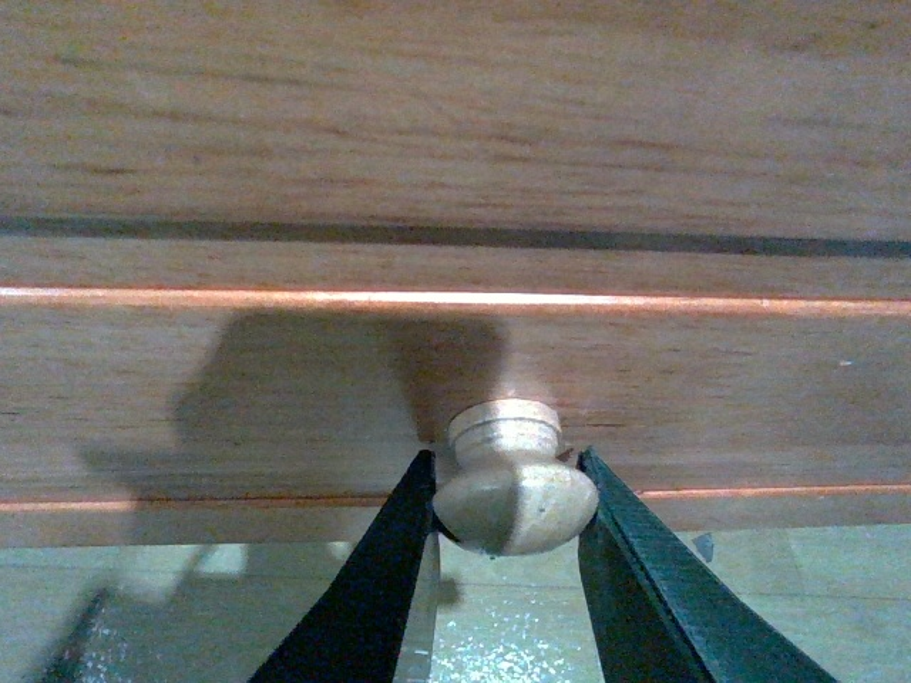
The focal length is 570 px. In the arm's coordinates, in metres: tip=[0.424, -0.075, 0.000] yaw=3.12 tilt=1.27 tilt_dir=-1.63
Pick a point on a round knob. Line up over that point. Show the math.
Round knob: pixel (514, 501)
Going straight down, the gripper lands at: (504, 469)
Gap right in the picture ≈ -0.004 m
Gap up in the picture ≈ -0.017 m
Picture right, in the arm's axes = (cos(yaw), sin(yaw)) = (cos(3.12), sin(3.12)) = (-1.000, 0.022)
Picture up, in the arm's axes = (-sin(yaw), cos(yaw)) = (-0.022, -1.000)
Move = gap right × picture right + gap up × picture up = -0.004 × (-1.000, 0.022) + (-0.017) × (-0.022, -1.000) = (0.004, 0.017) m
Target = tip + move = (0.424, -0.075) + (0.004, 0.017) = (0.428, -0.058) m
Length of the move = √(0.004² + 0.017²) = 0.017 m
Lined up already (within 0.02 m)? 0.017 < 0.02, so yes
